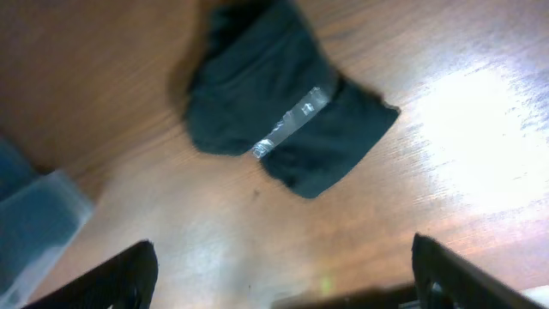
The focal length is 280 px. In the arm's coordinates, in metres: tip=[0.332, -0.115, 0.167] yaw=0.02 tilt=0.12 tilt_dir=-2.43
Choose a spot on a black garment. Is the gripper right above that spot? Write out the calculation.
Black garment: pixel (266, 64)
Spot straight below the gripper: (289, 109)
Offset right in the picture ~ -0.018 m
Offset up in the picture ~ 0.034 m
Picture right, in the arm's axes = (cos(yaw), sin(yaw)) = (cos(0.02), sin(0.02)) = (1.000, 0.020)
Picture up, in the arm's axes = (-sin(yaw), cos(yaw)) = (-0.020, 1.000)
Move = offset right * picture right + offset up * picture up = -0.018 * (1.000, 0.020) + 0.034 * (-0.020, 1.000) = (-0.019, 0.034) m
Target = tip + move = (0.332, -0.115) + (-0.019, 0.034) = (0.313, -0.081) m
Length of the move = sqrt((-0.019)**2 + 0.034**2) = 0.039 m
Lined up (within 0.02 m)? 0.039 >= 0.02, so no
